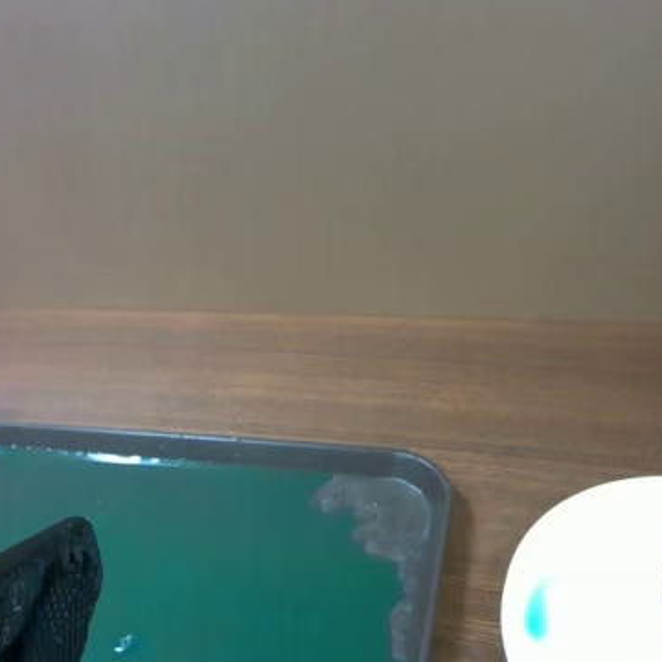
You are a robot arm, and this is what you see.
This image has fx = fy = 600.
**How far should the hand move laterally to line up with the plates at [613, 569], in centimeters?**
11.7 cm right

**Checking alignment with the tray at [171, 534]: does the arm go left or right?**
Left

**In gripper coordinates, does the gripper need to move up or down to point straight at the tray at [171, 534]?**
Down

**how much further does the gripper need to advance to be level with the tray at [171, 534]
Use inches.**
8.1 in

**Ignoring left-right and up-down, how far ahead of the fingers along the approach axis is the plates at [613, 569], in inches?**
6.2 in

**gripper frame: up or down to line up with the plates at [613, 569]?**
Down

